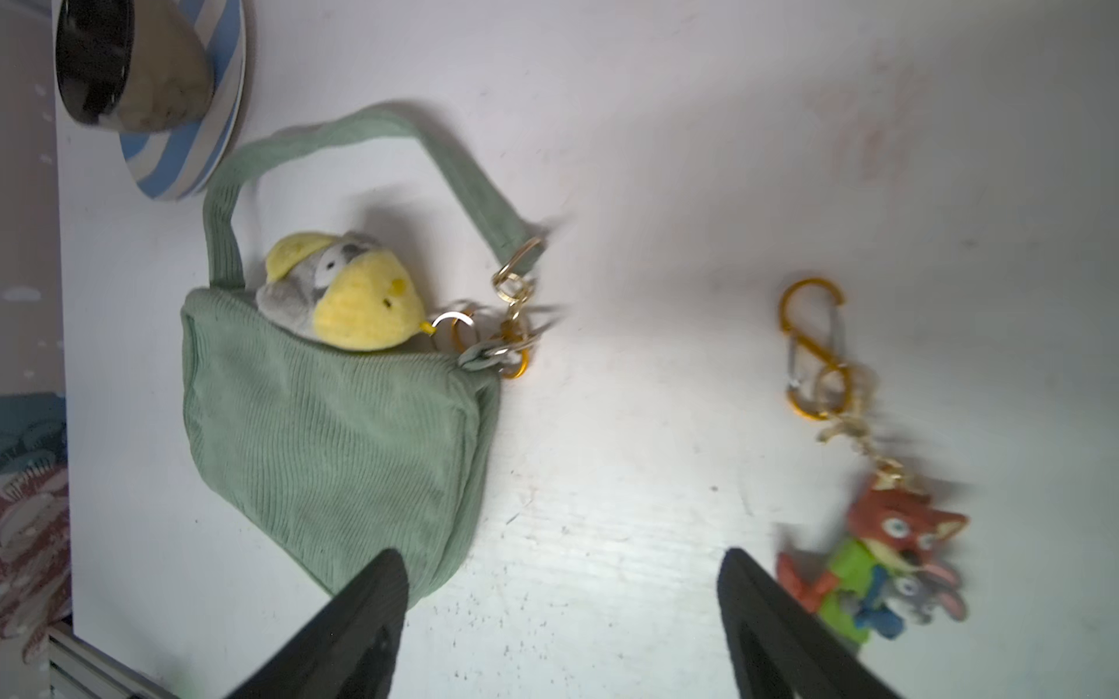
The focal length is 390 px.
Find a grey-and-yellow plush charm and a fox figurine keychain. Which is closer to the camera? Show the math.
Grey-and-yellow plush charm: pixel (340, 295), depth ≈ 19.0 cm
Fox figurine keychain: pixel (883, 586), depth ≈ 13.8 cm
Comparison: 13.8 < 19.0
Closer to the camera: fox figurine keychain
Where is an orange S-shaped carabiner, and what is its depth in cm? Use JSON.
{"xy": [829, 357], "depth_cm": 15.5}
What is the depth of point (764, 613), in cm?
7.5
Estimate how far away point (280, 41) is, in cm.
28.4
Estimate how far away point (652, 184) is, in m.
0.18
